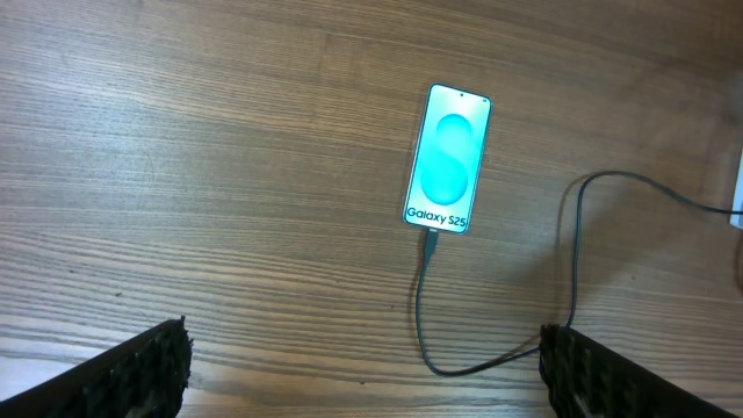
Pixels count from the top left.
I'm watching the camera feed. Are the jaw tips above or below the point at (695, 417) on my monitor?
Above.
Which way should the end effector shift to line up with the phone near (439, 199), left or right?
Right.
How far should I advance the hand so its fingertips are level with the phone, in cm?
28.7 centimetres.
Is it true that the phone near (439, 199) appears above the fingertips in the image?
Yes.
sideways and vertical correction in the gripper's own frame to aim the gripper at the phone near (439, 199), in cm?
7.0 centimetres right / 9.0 centimetres down.
